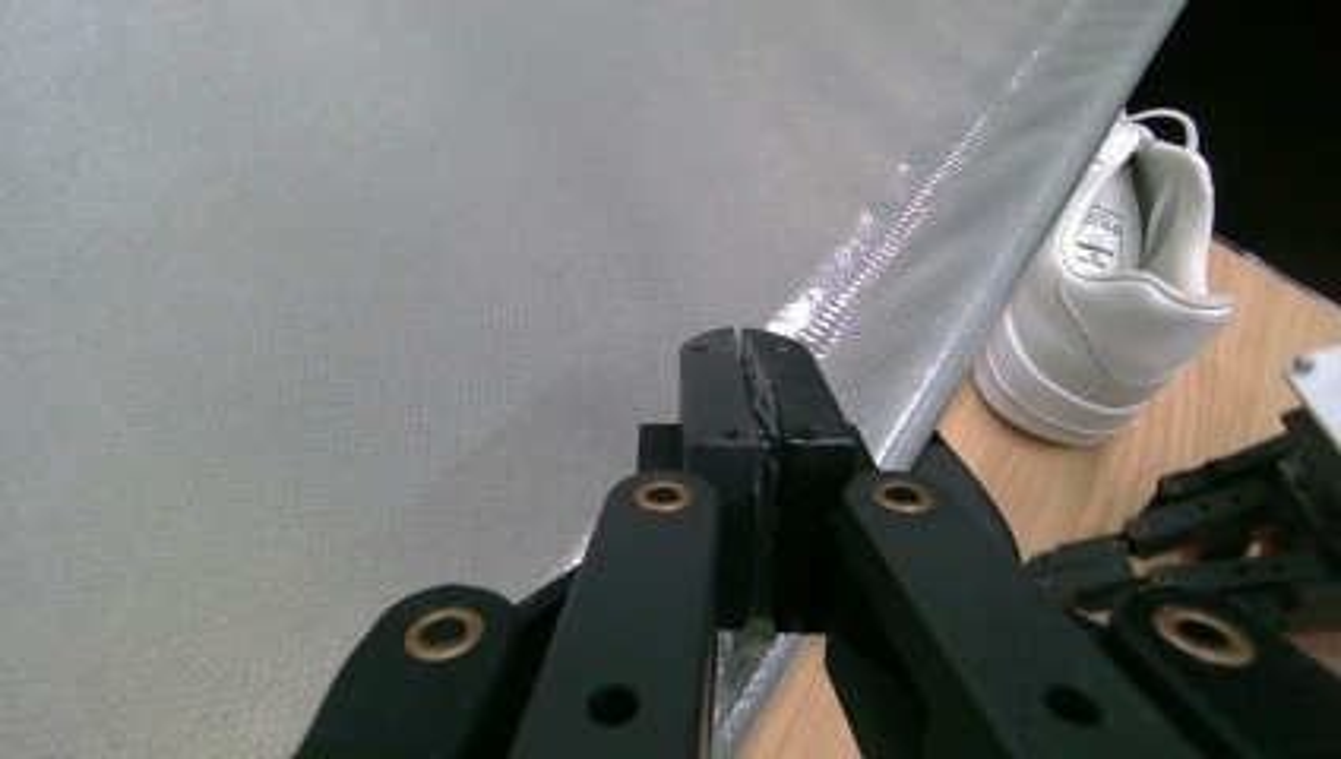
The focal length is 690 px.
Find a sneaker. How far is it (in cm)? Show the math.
Pixel: (1108, 298)
Edges: (1040, 436), (1207, 164)
Size in the image = √((1207 − 1040)² + (436 − 164)²) = 319 px
Physical size ≈ 14.8 cm
Depth = focal length × physical size ÷ size in the image = 690 × 14.8 ÷ 319 = 32.0 cm
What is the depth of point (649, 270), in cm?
13.3
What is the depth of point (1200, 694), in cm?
4.9
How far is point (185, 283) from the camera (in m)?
0.12
